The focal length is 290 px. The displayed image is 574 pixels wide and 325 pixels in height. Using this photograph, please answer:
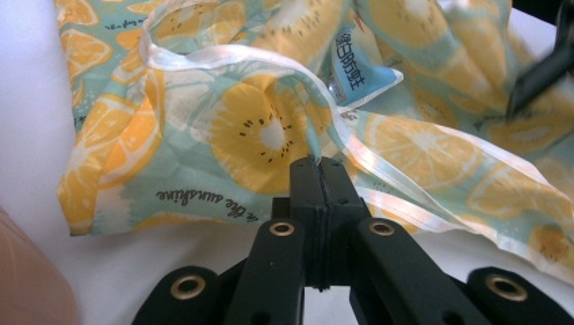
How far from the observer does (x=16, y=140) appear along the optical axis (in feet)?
0.507

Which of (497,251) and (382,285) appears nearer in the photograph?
(382,285)

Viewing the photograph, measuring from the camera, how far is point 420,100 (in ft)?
0.698

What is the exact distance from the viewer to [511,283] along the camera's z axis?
5.7cm

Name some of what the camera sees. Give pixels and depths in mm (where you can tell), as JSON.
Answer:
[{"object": "white ribbon", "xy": [379, 163], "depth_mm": 118}, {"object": "blue label", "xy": [355, 67], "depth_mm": 187}, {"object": "cloth", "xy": [257, 127]}]

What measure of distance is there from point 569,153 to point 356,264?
0.707 feet

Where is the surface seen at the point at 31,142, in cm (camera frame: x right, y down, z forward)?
(-13.6, -1.1, 15.5)

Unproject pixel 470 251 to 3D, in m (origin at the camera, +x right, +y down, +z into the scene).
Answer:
(0.101, 0.049, 0.160)

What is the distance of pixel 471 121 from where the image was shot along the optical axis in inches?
8.40

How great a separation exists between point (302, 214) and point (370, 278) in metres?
0.023

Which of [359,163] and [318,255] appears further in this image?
[359,163]

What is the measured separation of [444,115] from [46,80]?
26.6 centimetres

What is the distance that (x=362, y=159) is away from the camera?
117 mm

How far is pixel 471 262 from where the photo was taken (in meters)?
0.155

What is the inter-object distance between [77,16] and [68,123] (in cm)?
8.9

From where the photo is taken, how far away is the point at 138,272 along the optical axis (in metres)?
0.129

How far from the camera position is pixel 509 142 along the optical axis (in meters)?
0.204

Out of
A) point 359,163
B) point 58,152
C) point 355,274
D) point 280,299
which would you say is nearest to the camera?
point 280,299
